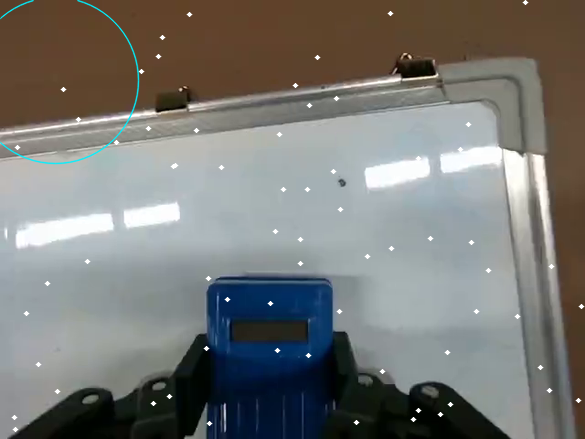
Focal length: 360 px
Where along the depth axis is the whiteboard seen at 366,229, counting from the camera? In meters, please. about 0.174 m
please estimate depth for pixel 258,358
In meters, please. about 0.134 m
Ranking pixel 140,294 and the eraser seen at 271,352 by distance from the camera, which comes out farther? pixel 140,294
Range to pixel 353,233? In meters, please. about 0.174 m
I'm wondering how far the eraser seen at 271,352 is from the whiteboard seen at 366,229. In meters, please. about 0.075 m
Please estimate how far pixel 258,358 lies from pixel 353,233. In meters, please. about 0.074 m
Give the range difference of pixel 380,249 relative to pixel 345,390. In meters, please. about 0.066 m
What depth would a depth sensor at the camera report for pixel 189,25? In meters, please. about 0.190 m
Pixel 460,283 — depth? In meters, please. about 0.170 m
